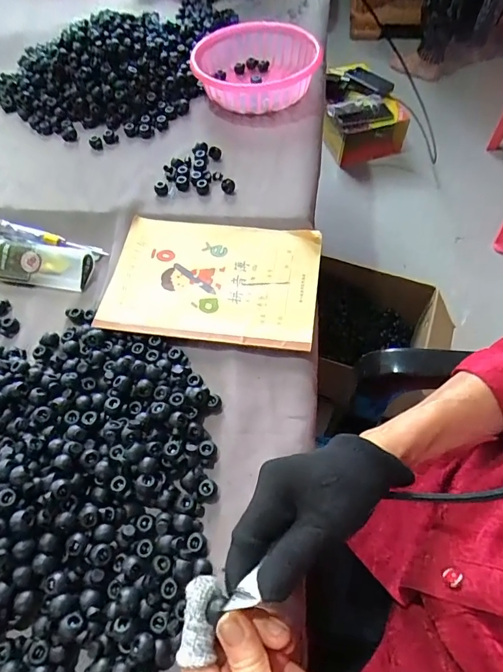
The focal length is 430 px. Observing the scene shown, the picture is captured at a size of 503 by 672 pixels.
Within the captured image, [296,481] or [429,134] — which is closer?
[296,481]

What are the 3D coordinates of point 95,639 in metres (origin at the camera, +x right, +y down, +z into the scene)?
(-0.101, 0.196, 0.278)

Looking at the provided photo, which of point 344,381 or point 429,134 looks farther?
point 429,134

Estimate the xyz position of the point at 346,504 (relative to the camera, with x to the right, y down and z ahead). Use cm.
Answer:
(5.8, 10.3, 26.4)

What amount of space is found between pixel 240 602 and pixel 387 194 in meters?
1.30

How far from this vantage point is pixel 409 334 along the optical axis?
0.95 m

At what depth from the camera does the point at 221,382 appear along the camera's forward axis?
395mm

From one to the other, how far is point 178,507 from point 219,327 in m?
0.16

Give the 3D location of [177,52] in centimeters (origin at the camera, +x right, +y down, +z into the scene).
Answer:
(-10.9, -41.6, 63.3)

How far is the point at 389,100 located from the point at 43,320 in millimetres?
1289

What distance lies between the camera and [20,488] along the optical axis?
0.31m

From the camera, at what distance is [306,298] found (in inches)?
16.66

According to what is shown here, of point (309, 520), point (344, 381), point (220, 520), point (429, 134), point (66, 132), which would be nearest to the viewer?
point (309, 520)

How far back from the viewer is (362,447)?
0.960 ft

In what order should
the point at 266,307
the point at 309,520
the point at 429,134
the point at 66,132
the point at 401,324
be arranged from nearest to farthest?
1. the point at 309,520
2. the point at 266,307
3. the point at 66,132
4. the point at 401,324
5. the point at 429,134

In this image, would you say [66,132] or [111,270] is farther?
[66,132]

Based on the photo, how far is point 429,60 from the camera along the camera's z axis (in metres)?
1.65

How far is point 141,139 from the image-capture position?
22.23 inches

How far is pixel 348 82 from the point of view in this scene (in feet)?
4.44

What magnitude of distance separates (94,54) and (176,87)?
11.5cm

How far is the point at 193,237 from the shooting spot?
1.541ft

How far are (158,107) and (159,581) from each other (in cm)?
56.3

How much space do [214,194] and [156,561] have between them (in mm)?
377
